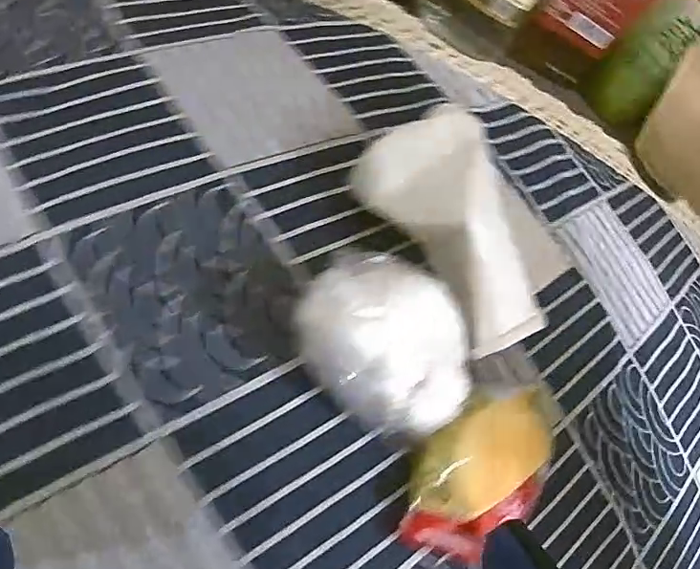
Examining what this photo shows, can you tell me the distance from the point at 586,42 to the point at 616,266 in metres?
0.157

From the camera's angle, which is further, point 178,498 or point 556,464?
point 556,464

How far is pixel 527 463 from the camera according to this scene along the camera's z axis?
187 mm

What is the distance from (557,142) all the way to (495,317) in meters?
0.204

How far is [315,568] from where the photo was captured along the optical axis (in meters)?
0.160

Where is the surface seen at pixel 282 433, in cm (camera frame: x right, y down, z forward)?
(-2.0, 4.6, 17.6)

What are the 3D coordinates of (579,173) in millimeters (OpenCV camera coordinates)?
(140, -69, 336)

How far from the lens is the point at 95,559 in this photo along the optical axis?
134 mm

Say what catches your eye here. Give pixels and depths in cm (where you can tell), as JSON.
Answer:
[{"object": "crumpled clear plastic ball", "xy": [384, 338]}, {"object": "white crumpled paper", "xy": [461, 204], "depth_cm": 18.4}]

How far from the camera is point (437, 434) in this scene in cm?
18.6

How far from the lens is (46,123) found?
0.191 metres

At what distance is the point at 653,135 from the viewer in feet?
0.588

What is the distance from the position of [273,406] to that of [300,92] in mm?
148

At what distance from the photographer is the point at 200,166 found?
212mm

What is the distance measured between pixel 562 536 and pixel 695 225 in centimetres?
30.0

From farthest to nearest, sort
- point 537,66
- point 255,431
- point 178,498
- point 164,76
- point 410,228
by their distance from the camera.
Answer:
point 537,66 > point 164,76 > point 410,228 > point 255,431 > point 178,498

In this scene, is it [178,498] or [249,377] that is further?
[249,377]

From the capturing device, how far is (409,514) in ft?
0.564
